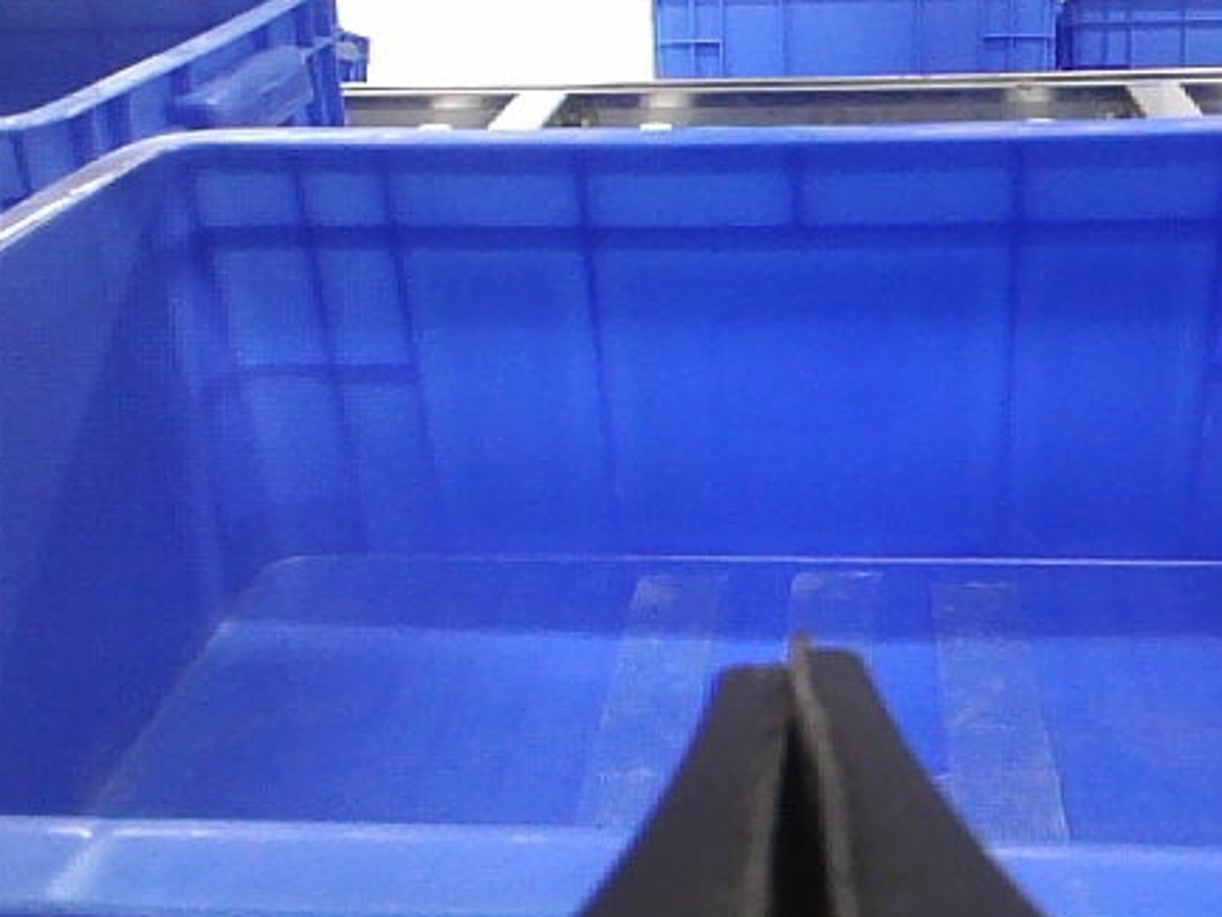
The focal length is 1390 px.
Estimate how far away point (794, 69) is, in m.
1.492
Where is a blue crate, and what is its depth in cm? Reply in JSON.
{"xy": [808, 18], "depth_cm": 148.0}
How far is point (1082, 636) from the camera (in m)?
0.461
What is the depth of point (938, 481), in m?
0.485
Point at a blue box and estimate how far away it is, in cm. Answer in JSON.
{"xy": [74, 49], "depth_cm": 78.3}
